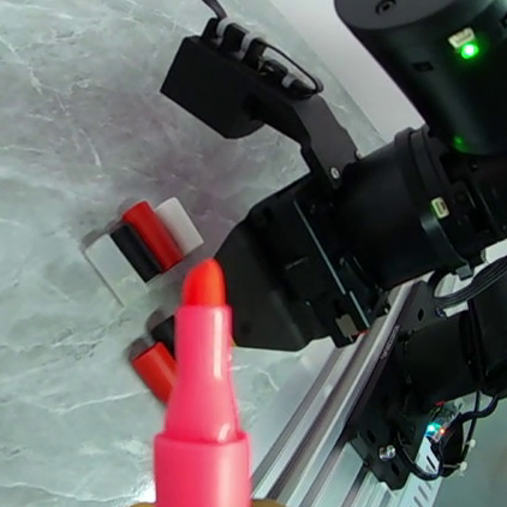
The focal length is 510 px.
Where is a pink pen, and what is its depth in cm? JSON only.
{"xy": [202, 459], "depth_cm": 6.6}
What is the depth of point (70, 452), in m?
0.21
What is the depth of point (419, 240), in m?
0.18
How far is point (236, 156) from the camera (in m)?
0.36
